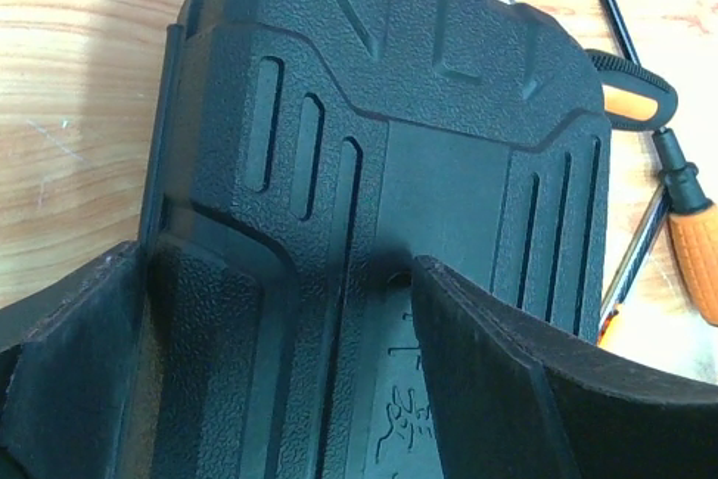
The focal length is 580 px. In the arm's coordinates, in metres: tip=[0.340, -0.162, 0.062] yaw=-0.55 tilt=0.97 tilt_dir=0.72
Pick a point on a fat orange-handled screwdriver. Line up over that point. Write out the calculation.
Fat orange-handled screwdriver: pixel (705, 243)
Spot straight below the gripper: (277, 262)
Offset right in the image ≈ 0.241 m
Offset up in the image ≈ 0.001 m
Image right, in the arm's axes = (cos(yaw), sin(yaw)) = (cos(-0.55), sin(-0.55)) = (0.853, -0.523)
Image up, in the arm's axes = (-sin(yaw), cos(yaw)) = (0.523, 0.853)
Move = offset right × image right + offset up × image up = 0.241 × (0.853, -0.523) + 0.001 × (0.523, 0.853) = (0.206, -0.125) m
Target = tip + move = (0.340, -0.162) + (0.206, -0.125) = (0.546, -0.287) m
Length of the move = √(0.206² + (-0.125)²) = 0.241 m
Lined up already (within 0.02 m)? 0.241 ≥ 0.02, so no
